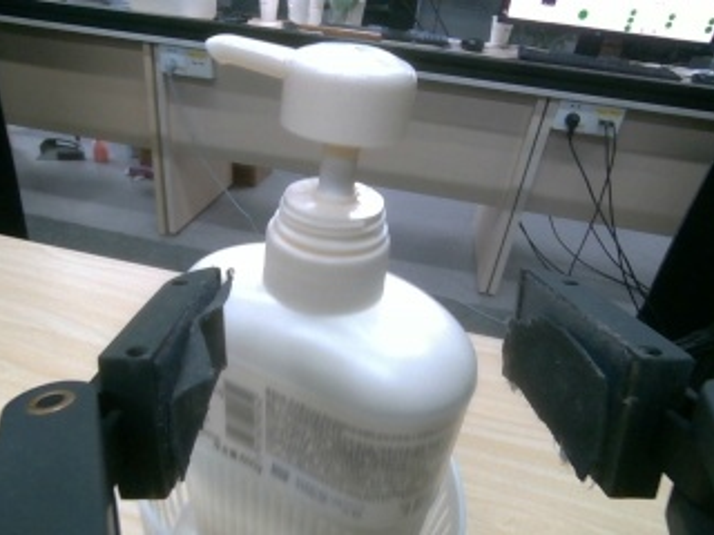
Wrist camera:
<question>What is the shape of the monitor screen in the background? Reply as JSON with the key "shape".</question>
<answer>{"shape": "rectangular"}</answer>
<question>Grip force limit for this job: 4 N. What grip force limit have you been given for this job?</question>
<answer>4 N</answer>
<question>Depth to point (97, 337), please. Measure in cm. Format: JSON</question>
<answer>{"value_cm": 37.9}</answer>
<question>Find the distance between point (404, 473) and the camera. Measure in cm. Format: JSON</question>
<answer>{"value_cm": 13.8}</answer>
<question>Estimate the camera's range to point (179, 134). Measure in cm. Format: JSON</question>
<answer>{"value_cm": 161.4}</answer>
<question>Report the depth value at the bottle at (344, 368). Measure in cm. Format: JSON</question>
<answer>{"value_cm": 12.9}</answer>
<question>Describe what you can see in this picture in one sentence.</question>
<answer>A white pump bottle stands on a light wooden table between two black gripper jaws, with a desk, a monitor and hanging cables in the background.</answer>
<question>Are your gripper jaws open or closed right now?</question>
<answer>Open</answer>
